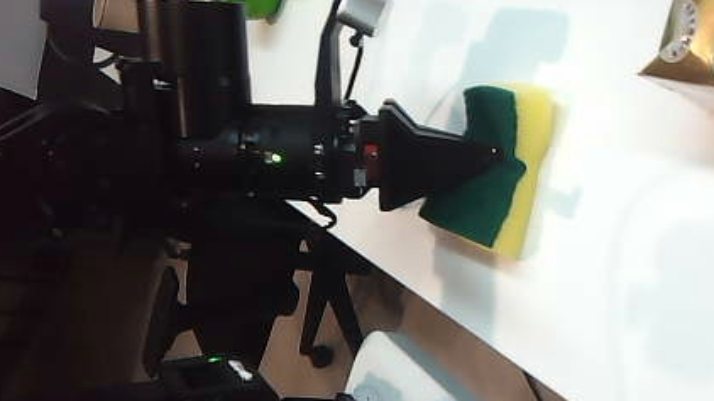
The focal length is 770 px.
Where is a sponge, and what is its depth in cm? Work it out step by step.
Pixel: (488, 210)
Endpoints: (468, 238), (526, 85)
Size in the image = √((526 − 468)² + (238 − 85)²) = 164 px
Real size ≈ 10.2 cm
Depth = focal length × real size ÷ size in the image = 770 × 10.2 ÷ 164 = 47.9 cm
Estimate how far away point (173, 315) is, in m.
1.73
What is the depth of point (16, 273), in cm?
457.2
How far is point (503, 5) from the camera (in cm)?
50.8
